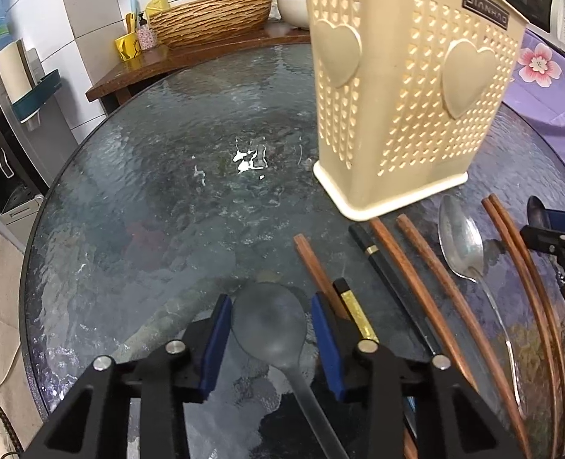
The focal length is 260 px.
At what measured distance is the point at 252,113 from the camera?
26.0 cm

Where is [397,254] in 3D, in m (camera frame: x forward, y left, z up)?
(0.139, -0.068, -0.014)

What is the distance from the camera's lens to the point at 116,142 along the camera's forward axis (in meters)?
0.260

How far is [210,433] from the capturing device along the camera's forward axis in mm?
92

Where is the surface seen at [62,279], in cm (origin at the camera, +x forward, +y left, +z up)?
(14.7, 18.1, -4.0)

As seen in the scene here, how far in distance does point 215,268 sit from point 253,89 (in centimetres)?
26.5

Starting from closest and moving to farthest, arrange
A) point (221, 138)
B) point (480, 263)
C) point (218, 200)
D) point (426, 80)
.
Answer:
point (426, 80) < point (480, 263) < point (218, 200) < point (221, 138)

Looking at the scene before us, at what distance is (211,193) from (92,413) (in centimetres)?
16.6

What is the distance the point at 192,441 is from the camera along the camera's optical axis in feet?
0.289

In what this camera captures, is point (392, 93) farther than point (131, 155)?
No

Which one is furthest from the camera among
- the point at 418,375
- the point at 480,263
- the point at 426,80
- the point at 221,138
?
the point at 221,138

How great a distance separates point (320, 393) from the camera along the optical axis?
10.3 centimetres

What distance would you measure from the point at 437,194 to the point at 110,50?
1060 mm

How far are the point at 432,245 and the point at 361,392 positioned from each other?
0.118 m

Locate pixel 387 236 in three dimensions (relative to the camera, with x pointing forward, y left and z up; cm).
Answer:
(14.6, -6.4, -0.4)

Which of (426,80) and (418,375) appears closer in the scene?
(418,375)

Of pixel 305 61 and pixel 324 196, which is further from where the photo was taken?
pixel 305 61

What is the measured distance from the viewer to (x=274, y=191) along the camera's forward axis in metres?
0.183

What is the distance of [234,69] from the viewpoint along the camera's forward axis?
0.371m

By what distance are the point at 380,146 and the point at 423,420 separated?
119 millimetres

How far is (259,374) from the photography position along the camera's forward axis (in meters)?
0.111

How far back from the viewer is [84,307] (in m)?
0.133

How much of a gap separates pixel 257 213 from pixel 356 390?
13.0 cm
